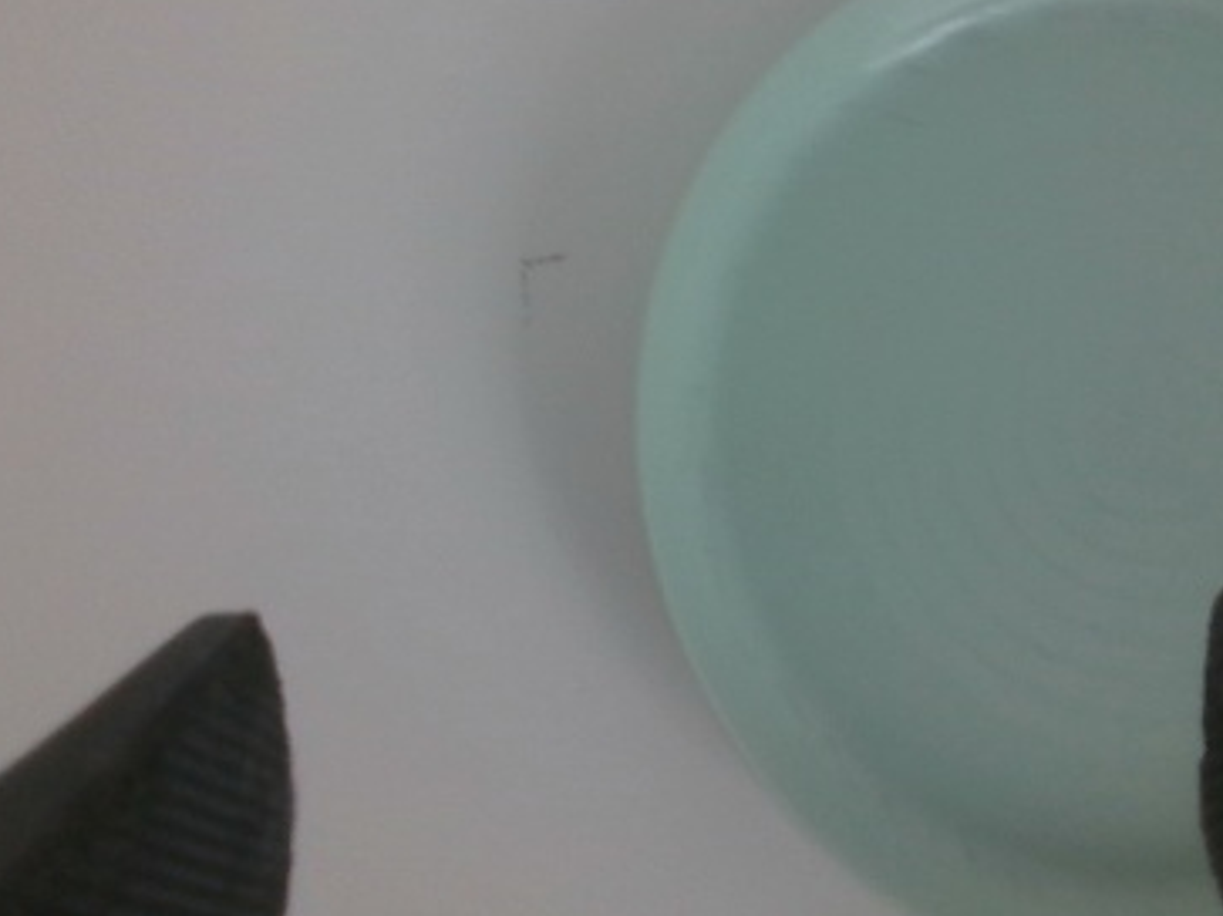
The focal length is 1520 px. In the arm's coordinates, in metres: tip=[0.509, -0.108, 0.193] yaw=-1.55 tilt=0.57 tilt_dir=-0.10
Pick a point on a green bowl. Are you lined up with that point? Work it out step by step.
Green bowl: at (1164, 392)
Going straight down, the gripper lands at: (674, 674)
Error right in the image ~ 0.095 m
Error up in the image ~ 0.051 m
Image right, in the arm's axes = (cos(yaw), sin(yaw)) = (cos(-1.55), sin(-1.55)) = (0.021, -1.000)
Image up, in the arm's axes = (-sin(yaw), cos(yaw)) = (1.000, 0.021)
Move = error right * image right + error up * image up = 0.095 * (0.021, -1.000) + 0.051 * (1.000, 0.021) = (0.053, -0.094) m
New position = tip + move = (0.509, -0.108) + (0.053, -0.094) = (0.562, -0.202) m
Distance to move = sqrt(0.053**2 + (-0.094)**2) = 0.108 m
Lined up (within 0.02 m)? 0.108 >= 0.02, so no
